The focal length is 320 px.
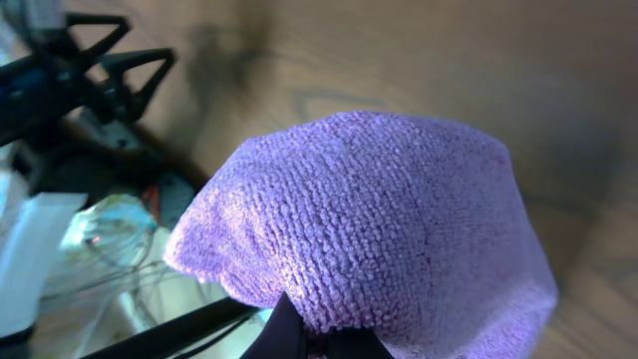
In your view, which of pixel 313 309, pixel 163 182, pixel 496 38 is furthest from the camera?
pixel 163 182

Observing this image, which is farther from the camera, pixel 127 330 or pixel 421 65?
pixel 127 330

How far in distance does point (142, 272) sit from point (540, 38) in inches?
21.87

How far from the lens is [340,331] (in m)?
0.061

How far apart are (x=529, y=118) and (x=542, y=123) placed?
11 millimetres

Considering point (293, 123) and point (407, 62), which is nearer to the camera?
point (407, 62)

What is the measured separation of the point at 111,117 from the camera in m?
0.320

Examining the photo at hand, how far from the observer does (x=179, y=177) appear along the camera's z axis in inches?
16.72

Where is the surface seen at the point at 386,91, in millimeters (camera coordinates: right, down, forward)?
(73, -91, 337)

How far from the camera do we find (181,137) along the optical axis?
1.492 feet

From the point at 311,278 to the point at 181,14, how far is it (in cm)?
51.6

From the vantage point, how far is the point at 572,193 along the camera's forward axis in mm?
265

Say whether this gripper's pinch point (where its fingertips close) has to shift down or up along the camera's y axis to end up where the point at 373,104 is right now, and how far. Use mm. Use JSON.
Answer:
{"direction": "up", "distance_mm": 113}

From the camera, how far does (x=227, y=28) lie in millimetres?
432

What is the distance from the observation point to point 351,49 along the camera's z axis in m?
0.356

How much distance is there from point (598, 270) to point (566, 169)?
0.275 ft

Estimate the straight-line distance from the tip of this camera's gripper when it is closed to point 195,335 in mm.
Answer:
215

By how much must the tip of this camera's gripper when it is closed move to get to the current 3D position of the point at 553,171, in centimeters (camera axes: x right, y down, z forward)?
(20.2, -4.1, 17.7)

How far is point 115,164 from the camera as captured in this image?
38.0 cm

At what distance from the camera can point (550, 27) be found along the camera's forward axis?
279 mm

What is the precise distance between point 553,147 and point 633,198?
66mm

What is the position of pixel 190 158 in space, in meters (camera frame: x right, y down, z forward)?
(-0.172, -0.028, 0.445)

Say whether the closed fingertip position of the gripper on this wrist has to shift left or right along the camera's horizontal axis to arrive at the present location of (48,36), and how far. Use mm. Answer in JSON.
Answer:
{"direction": "left", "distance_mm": 235}

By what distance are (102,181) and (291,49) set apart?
0.267 meters

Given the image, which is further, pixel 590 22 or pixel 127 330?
pixel 127 330

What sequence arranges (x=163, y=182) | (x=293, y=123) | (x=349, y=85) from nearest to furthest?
(x=349, y=85) < (x=293, y=123) < (x=163, y=182)

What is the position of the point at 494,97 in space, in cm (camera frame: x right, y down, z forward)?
(16.4, -7.4, 29.4)
